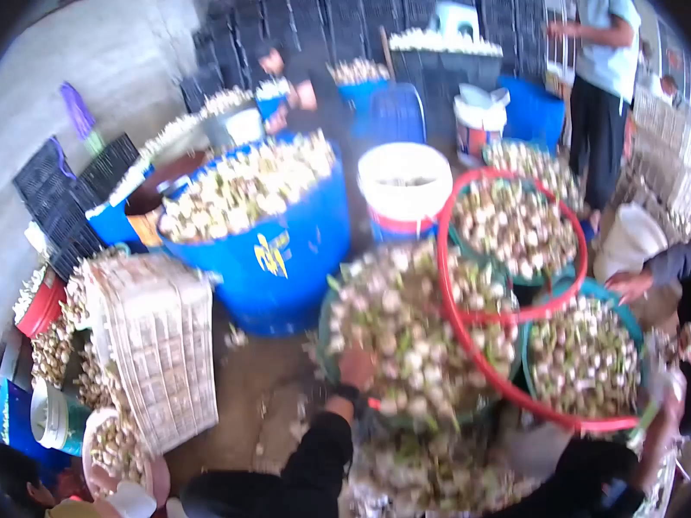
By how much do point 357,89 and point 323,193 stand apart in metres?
1.279

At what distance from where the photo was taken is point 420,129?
164.2 cm

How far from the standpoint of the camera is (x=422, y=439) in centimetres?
53.0

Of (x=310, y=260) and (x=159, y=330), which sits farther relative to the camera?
(x=310, y=260)

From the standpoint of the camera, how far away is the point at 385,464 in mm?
479

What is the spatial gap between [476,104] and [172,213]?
1.568 metres

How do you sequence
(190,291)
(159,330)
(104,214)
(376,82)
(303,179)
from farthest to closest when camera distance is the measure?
(376,82)
(104,214)
(303,179)
(190,291)
(159,330)

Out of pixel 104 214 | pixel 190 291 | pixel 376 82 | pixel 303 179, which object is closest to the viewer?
pixel 190 291

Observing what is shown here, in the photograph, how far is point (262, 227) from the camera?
0.561 m

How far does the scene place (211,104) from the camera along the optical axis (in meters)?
1.774

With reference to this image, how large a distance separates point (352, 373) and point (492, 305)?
0.415 m

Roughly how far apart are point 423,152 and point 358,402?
2.705 ft

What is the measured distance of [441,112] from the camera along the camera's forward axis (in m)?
1.407

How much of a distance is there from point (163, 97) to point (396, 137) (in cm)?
241.5

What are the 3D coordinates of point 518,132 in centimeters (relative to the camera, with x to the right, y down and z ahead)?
(98.1, -73.7, 115.6)

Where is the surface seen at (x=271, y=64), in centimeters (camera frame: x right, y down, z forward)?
(-38.9, -105.0, 110.3)

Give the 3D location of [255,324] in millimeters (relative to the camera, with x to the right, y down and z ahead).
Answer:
(-305, 219, 841)

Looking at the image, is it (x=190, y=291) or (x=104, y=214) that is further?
(x=104, y=214)

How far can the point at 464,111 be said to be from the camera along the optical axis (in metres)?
1.190

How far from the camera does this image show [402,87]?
143.7 centimetres

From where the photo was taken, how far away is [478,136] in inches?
47.39

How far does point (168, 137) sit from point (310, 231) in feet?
7.103

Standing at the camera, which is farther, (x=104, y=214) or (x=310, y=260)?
(x=104, y=214)
